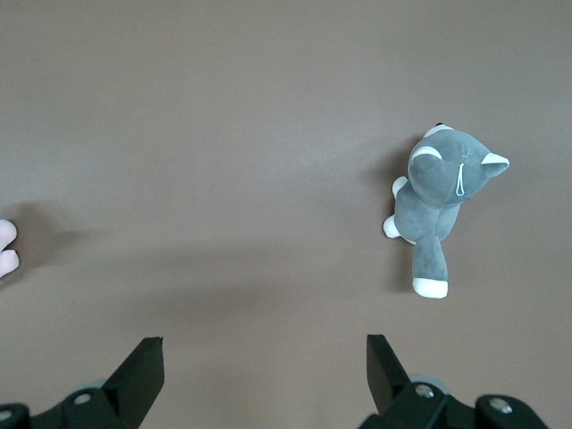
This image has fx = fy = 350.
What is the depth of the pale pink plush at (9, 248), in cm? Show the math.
Real span ≈ 9.1 cm
Opposite edges: (9, 222), (9, 273)
Span in pixels = 273 − 222 = 51 px
Distance = focal length × real span ÷ span in pixels = 350 × 9.1 ÷ 51 = 62.5 cm
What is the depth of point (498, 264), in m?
0.649
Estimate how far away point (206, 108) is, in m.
0.617
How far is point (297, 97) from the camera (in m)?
0.619
